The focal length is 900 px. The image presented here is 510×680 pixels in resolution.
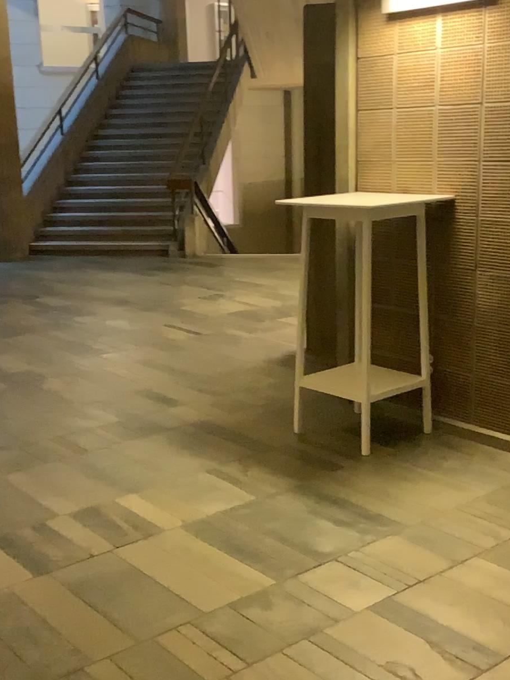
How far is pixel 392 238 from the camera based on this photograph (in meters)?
4.50

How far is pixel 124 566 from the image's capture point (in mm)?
3207

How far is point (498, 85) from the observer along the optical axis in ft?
13.1

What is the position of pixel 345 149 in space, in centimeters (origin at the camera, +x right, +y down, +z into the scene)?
(48, -101, 482)

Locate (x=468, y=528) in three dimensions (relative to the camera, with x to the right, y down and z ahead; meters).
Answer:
(0.81, 0.71, 3.45)

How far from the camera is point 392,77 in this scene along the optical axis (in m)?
4.46

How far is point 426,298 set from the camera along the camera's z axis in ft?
14.8

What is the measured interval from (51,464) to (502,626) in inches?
87.9

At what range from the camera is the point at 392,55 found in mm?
4438

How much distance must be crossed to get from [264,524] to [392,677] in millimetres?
1083

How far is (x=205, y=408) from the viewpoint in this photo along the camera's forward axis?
4928 mm

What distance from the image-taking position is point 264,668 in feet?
8.48

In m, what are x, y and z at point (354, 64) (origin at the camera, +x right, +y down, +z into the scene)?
(0.51, -1.41, 4.62)

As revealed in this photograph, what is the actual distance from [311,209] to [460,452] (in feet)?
4.37

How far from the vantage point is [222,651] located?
105 inches
